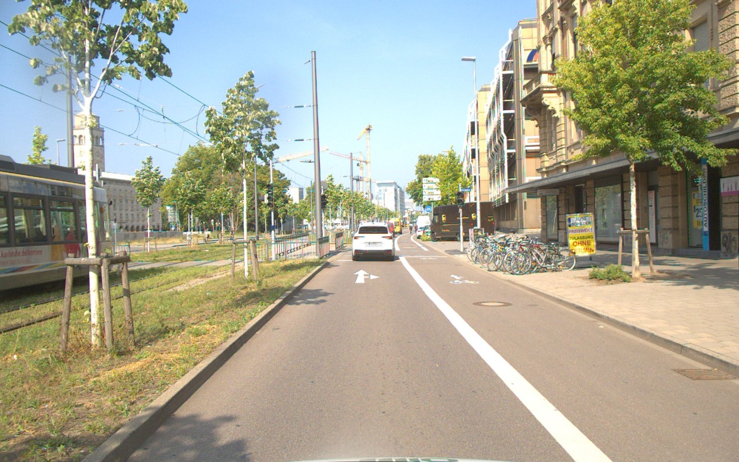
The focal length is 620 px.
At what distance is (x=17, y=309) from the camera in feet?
43.4

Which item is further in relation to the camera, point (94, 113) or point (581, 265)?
point (581, 265)

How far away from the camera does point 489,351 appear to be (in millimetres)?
7649

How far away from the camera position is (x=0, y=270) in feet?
47.4

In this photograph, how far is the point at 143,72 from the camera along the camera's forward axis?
25.2ft

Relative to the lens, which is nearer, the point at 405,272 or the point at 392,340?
the point at 392,340

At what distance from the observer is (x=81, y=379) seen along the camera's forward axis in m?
5.95

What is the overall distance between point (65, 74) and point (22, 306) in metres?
7.96

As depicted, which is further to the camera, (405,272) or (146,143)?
(146,143)

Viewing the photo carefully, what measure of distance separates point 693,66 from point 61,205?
54.7 ft

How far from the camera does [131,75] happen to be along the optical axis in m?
7.33

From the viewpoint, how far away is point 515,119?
217 feet

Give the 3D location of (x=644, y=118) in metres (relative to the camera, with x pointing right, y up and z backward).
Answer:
(6.50, 2.52, -15.03)

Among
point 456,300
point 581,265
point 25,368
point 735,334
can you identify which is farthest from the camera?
point 581,265

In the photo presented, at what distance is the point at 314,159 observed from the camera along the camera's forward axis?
30.9 metres

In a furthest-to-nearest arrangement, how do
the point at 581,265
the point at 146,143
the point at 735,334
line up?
the point at 146,143, the point at 581,265, the point at 735,334

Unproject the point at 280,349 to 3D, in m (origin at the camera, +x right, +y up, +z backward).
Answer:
(-1.18, -1.43, -7.67)

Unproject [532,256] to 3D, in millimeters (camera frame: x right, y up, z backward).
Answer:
(4684, -833, -18495)

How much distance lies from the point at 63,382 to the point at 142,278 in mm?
15494

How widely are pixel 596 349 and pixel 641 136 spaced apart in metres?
8.32

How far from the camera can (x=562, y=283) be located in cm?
1492

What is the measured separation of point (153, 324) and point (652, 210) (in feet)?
69.6

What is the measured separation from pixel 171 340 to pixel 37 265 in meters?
10.3
